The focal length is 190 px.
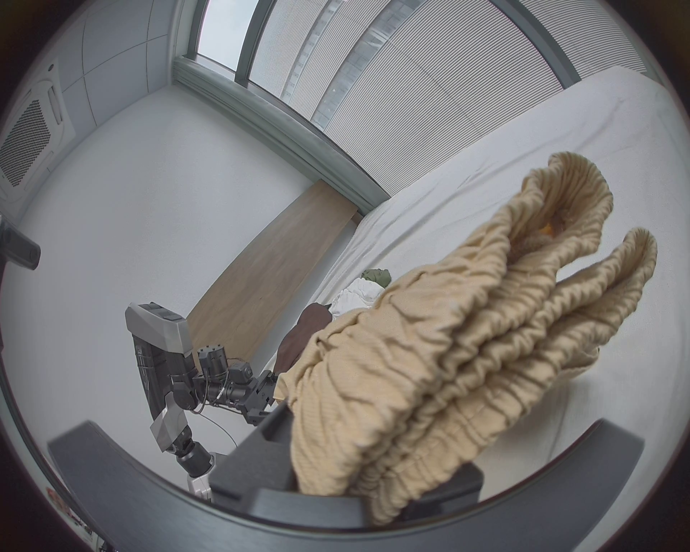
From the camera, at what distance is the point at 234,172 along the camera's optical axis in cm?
109.4

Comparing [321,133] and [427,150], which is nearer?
[427,150]

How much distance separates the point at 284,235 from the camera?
44.01 inches

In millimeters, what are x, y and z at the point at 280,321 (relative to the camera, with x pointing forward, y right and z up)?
(1012, -362, -257)

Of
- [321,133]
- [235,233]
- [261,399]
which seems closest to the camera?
[261,399]

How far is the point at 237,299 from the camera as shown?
905mm

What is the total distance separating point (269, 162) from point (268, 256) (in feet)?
2.65

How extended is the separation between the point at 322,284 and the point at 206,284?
656mm

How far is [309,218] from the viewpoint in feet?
4.02

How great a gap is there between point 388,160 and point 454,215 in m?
0.91

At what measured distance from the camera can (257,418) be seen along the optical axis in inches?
9.28

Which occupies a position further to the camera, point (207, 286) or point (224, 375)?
point (207, 286)

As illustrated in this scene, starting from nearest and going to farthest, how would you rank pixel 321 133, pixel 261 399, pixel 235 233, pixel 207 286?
pixel 261 399 → pixel 207 286 → pixel 235 233 → pixel 321 133

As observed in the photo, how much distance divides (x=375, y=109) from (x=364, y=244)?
34.07 inches

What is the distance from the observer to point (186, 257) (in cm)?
85.0

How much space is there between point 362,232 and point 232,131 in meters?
1.37

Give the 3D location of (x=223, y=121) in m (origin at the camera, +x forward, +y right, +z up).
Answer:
(1.096, -1.014, 1.297)

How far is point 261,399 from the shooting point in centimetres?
29.2

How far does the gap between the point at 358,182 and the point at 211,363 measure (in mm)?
1310

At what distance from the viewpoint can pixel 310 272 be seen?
1131 mm

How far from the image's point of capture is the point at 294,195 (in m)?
1.30

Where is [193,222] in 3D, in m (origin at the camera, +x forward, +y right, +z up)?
(0.900, -0.905, 0.325)
